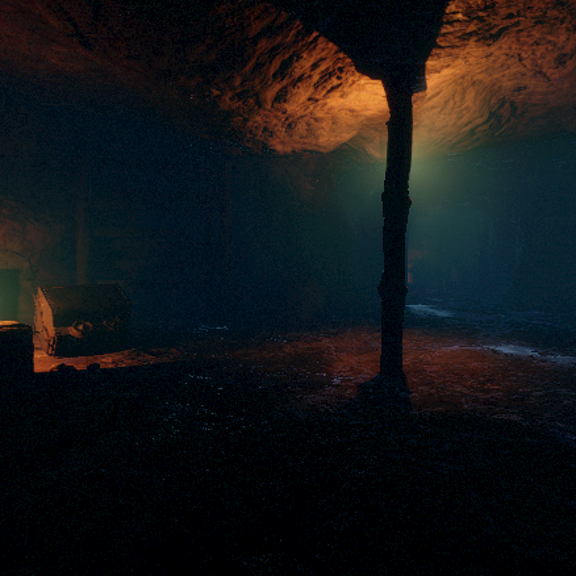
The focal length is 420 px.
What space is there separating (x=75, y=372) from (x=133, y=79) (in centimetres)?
468

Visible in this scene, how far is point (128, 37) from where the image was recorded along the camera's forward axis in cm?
530

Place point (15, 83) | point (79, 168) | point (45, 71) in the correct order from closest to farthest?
point (45, 71)
point (15, 83)
point (79, 168)

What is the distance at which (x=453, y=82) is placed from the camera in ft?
27.3

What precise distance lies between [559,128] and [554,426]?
8078mm

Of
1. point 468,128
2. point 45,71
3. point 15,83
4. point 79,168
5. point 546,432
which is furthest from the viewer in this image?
point 79,168

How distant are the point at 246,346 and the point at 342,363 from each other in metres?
2.27

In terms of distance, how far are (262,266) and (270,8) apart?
8.17m

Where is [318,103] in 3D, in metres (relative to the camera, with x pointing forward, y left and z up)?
(7.87, -0.57, 3.41)

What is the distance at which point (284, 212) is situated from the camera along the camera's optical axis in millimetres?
12980

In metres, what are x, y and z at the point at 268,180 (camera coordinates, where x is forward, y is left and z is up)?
(12.41, 0.56, 3.13)

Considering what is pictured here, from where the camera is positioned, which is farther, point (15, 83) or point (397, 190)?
point (15, 83)

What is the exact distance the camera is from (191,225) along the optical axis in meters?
12.6

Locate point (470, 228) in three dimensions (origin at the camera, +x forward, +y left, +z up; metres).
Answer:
(24.89, -10.79, 3.53)

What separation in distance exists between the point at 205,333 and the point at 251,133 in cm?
439

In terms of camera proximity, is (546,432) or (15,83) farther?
(15,83)

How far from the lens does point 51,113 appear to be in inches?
383

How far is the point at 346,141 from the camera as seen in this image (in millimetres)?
10800

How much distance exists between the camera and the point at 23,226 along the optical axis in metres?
10.1

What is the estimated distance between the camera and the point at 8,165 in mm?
10108

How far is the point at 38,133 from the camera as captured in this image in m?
9.82

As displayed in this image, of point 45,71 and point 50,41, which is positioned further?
point 45,71

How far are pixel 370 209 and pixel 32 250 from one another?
11.6 meters
